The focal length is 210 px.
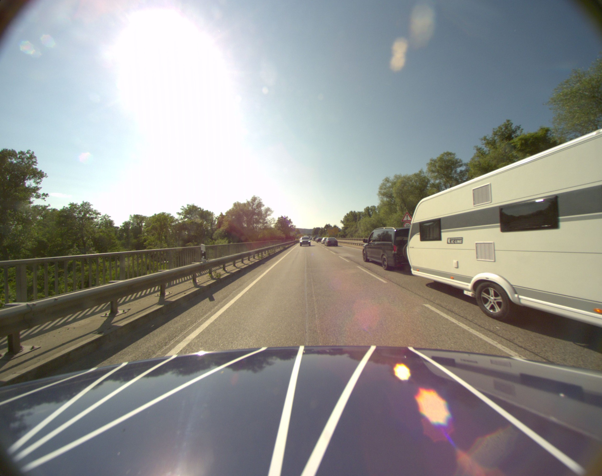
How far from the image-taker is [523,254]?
122 inches

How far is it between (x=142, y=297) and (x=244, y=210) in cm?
4980

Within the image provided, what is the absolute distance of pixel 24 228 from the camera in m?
51.7

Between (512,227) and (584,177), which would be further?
(512,227)

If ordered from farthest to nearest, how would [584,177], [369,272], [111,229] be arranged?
[111,229] > [369,272] > [584,177]

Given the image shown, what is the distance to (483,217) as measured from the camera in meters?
3.79

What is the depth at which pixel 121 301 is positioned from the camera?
3.76m

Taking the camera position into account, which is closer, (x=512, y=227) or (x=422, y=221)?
(x=512, y=227)

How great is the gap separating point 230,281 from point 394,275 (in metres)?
6.49

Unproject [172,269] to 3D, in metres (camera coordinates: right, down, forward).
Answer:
(-4.59, 1.02, 7.48)

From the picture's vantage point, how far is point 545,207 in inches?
109

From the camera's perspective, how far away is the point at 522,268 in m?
3.12

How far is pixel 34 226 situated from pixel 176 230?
42.9 m

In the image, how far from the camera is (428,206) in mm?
5352

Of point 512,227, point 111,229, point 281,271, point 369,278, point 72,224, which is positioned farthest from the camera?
point 111,229

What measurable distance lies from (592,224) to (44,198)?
296ft

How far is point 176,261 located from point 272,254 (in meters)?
11.8

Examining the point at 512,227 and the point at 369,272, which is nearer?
the point at 512,227

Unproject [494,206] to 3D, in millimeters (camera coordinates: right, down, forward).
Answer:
(3192, -568, 3509)

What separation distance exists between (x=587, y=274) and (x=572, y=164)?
1271 millimetres

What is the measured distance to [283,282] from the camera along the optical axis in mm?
7772

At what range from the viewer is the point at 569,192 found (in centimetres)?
251

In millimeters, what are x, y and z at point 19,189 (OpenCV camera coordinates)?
(-63923, -11500, 47798)
